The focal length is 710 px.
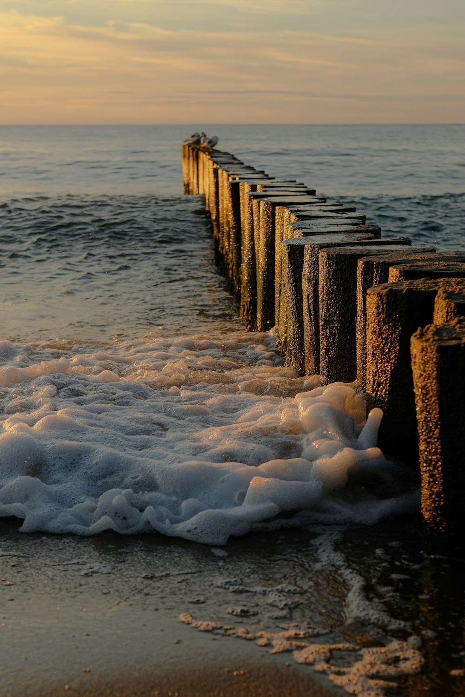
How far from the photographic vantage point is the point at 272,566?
245cm

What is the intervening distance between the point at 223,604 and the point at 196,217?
11902 millimetres

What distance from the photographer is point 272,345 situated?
5746 millimetres

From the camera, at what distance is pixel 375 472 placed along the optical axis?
9.85 ft

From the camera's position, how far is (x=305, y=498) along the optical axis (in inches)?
112

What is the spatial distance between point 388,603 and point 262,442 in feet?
4.22

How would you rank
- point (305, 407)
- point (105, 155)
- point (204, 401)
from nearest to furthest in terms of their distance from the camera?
1. point (305, 407)
2. point (204, 401)
3. point (105, 155)

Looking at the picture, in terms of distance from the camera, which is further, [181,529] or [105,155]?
[105,155]

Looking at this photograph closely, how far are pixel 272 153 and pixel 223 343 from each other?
32.2m

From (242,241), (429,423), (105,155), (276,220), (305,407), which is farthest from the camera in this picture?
(105,155)

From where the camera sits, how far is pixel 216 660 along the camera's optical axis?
195cm

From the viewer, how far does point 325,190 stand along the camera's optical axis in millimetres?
19375

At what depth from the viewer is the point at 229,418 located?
3.89 metres

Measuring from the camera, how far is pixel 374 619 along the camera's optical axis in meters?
2.12

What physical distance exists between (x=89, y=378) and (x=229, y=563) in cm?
257

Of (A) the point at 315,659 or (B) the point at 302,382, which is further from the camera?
(B) the point at 302,382

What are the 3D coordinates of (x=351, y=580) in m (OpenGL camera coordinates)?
(0.39, -0.76, -2.33)

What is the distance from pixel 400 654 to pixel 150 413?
232cm

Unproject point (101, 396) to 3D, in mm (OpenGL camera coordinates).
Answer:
(-806, -293, -4379)

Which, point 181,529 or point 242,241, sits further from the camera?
point 242,241

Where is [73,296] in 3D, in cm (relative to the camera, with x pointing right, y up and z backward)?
(-186, 61, -831)

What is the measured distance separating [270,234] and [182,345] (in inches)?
46.7

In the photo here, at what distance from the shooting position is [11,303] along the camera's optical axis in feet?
26.0
